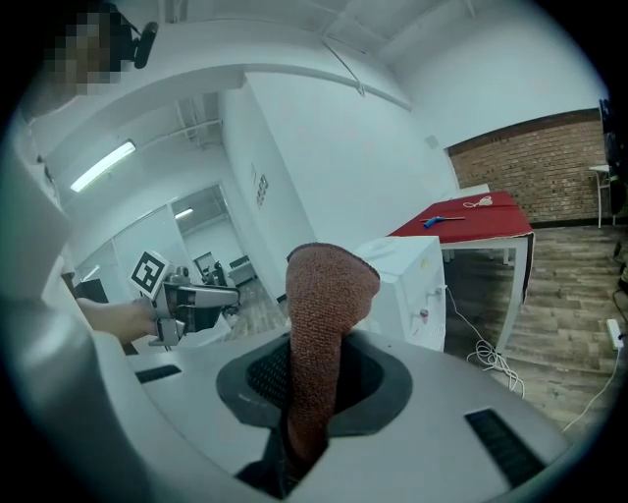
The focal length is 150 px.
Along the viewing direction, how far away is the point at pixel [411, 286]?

1.1 feet

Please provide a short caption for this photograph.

Gripper holding brown fabric indoors

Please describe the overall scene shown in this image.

A fisheye view shows a white-walled indoor space with a brown textured fabric item upright in the foreground at a grey gripper. To the right, a table with a red top holds a blue object and a pale corded item, with a loose cable on the wood-look floor nearby. On the left, a person's arm is near a device bearing a black-and-white square marker.

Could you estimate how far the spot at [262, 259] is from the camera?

7.8 feet

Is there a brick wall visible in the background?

Yes, on the right.

